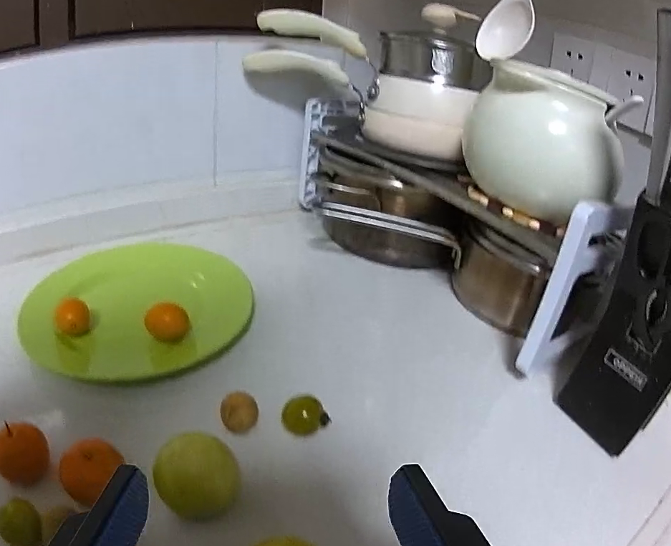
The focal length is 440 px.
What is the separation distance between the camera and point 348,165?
0.490 meters

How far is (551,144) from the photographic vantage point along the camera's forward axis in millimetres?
314

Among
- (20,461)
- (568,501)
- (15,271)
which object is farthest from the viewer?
(15,271)

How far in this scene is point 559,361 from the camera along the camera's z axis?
0.407 metres

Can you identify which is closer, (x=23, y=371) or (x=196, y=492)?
(x=196, y=492)

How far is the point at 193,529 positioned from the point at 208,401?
10.4 centimetres

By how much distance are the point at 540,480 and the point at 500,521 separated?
2.17 inches

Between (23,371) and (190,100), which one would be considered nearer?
(23,371)

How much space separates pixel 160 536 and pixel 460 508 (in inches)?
7.32

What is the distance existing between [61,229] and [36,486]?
1.160 ft

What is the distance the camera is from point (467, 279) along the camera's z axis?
0.454 metres

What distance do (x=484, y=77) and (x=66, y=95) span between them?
1.534 ft

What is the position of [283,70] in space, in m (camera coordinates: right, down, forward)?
(-0.055, -0.250, 0.500)

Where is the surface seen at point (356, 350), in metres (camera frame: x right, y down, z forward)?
(0.019, 0.066, 0.375)

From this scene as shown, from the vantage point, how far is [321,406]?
0.926ft

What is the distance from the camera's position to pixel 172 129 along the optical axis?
506 mm

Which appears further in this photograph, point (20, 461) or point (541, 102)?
point (541, 102)

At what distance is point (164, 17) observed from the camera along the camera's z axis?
48.4 centimetres

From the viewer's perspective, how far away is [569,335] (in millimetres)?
383

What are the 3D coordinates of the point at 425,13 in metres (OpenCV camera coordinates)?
(0.116, -0.310, 0.454)

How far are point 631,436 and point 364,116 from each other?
0.430 m

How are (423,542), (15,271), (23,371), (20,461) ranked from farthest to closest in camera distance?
(15,271) → (23,371) → (20,461) → (423,542)

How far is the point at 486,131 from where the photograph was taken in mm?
356
